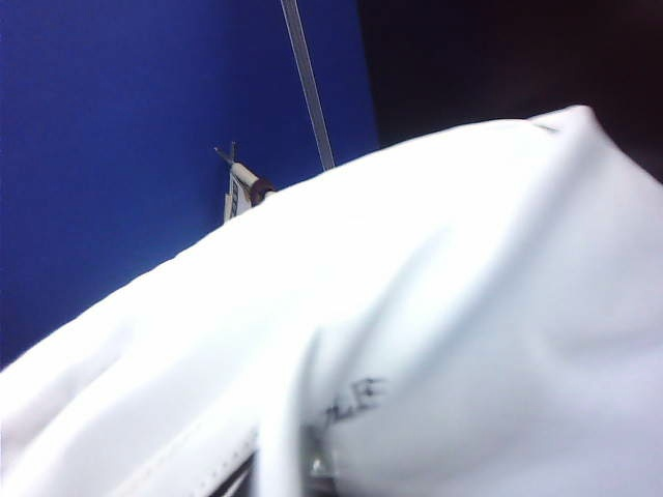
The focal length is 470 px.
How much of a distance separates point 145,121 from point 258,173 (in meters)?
0.141

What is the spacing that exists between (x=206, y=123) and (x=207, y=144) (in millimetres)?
22

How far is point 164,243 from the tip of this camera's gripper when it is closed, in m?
0.447

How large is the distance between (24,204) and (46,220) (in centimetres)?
2.2

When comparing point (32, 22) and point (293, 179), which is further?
point (293, 179)

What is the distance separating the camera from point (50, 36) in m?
0.398

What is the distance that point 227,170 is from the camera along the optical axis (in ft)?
1.754

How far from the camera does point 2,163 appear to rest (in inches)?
15.57

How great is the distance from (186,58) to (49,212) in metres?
0.199

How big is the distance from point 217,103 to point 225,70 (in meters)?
0.035

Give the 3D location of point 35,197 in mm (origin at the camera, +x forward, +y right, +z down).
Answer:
(417, -266, -44)

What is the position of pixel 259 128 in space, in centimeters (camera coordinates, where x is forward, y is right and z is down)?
(55.0, -9.1, -13.8)

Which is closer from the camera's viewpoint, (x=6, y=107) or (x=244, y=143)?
(x=6, y=107)

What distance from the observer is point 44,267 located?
434 millimetres

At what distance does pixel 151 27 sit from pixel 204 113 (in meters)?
0.091

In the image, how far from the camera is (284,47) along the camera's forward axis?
1.791 ft

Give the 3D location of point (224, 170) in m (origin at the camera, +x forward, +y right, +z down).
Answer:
(0.532, -0.128, -0.087)

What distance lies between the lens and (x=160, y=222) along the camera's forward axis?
496mm

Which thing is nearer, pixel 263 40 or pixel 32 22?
pixel 32 22

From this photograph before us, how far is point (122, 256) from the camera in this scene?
47.8 cm

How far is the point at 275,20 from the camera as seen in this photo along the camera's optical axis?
531mm

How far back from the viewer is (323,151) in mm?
619

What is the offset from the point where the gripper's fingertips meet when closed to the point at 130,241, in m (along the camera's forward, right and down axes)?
(0.384, -0.201, -0.042)
